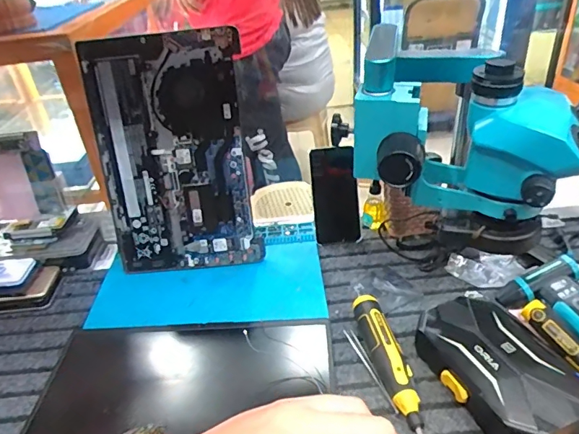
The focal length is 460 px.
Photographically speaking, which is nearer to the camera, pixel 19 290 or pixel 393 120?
pixel 393 120

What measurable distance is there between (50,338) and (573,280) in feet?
2.349

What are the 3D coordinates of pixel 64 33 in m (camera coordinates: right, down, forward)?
(-0.344, -0.281, 0.702)

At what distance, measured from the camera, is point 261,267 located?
0.738 m

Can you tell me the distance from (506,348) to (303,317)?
25.9 centimetres

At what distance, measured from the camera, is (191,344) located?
2.066ft

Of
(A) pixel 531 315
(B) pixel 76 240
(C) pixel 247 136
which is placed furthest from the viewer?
(C) pixel 247 136

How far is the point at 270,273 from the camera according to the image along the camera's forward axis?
72.0 centimetres

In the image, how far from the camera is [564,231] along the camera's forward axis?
2.492ft

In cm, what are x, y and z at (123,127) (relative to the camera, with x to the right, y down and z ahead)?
(-24.4, -13.1, 67.5)

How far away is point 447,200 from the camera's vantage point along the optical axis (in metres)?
0.547

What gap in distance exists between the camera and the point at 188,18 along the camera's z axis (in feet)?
5.037

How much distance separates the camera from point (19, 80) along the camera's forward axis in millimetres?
1257

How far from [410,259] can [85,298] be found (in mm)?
519

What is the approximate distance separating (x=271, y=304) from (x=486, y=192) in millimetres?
332

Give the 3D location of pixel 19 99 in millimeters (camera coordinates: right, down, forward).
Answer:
(-825, -359, 1404)

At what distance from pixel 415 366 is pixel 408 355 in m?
0.016

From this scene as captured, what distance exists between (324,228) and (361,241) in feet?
0.223

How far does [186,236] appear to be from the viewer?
2.418 ft

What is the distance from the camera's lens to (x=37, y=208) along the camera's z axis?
782mm

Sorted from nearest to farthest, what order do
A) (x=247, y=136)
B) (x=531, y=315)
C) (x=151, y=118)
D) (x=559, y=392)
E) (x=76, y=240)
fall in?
(x=559, y=392) → (x=531, y=315) → (x=151, y=118) → (x=76, y=240) → (x=247, y=136)

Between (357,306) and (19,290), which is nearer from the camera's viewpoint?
(357,306)

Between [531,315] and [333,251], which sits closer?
[531,315]
